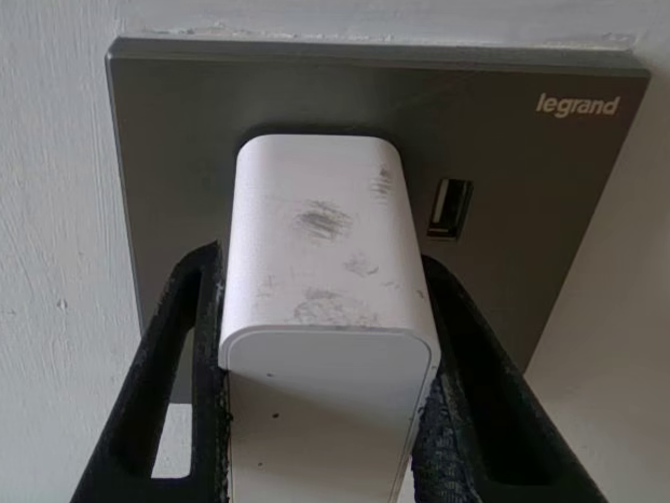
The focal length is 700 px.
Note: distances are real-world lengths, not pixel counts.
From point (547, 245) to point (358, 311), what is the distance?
57mm

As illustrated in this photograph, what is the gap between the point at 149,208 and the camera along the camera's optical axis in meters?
0.13

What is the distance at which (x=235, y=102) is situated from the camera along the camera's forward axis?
0.12m

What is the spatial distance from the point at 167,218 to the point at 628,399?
0.400 ft

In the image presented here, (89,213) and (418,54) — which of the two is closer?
(418,54)

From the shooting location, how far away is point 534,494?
79 mm

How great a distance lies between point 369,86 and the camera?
4.50 inches

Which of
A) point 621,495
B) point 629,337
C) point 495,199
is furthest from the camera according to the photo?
point 621,495

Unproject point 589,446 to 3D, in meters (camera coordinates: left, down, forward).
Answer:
(-0.067, 0.052, 0.191)

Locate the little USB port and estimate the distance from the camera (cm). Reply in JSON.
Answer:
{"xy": [451, 209], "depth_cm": 13.0}

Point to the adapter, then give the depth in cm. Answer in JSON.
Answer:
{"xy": [319, 269], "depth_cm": 9.8}

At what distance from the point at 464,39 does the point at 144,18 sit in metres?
0.05

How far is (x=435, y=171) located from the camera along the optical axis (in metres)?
0.12

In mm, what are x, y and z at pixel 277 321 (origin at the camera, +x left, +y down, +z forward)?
(8, 9, 91)

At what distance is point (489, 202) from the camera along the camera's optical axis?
0.426 ft

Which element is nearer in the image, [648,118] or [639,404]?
[648,118]

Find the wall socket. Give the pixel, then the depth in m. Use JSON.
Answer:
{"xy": [530, 173], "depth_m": 0.126}

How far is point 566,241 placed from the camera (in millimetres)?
136

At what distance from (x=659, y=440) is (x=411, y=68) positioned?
0.13 metres

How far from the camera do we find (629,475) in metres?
0.20
